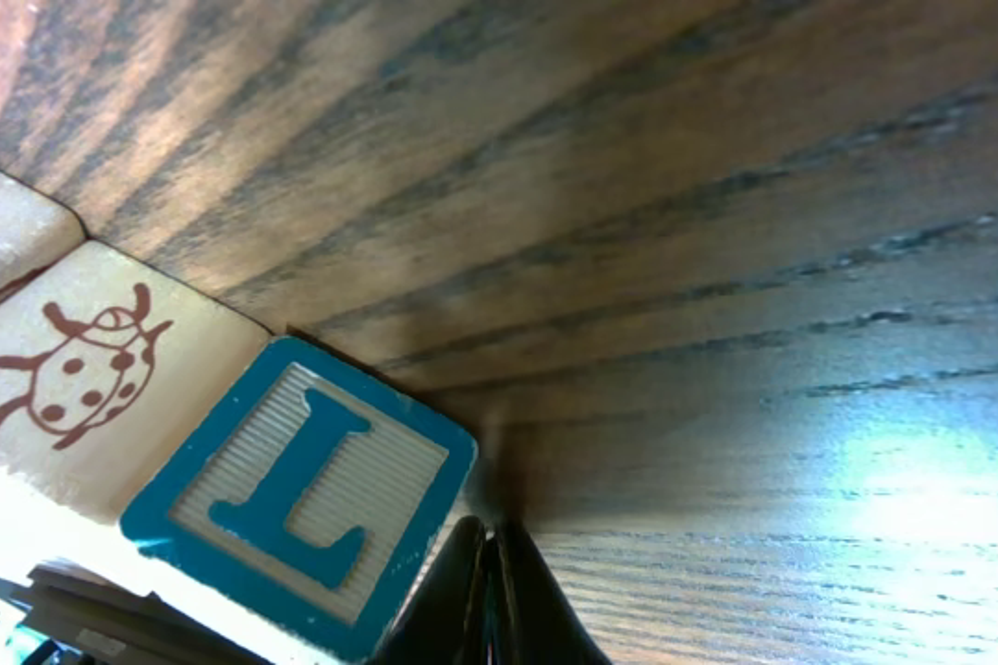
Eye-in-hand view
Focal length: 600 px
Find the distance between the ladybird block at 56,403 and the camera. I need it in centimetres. 7.5
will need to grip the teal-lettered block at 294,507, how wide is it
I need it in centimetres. 3.2
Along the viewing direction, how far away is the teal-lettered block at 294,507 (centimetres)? 7.4
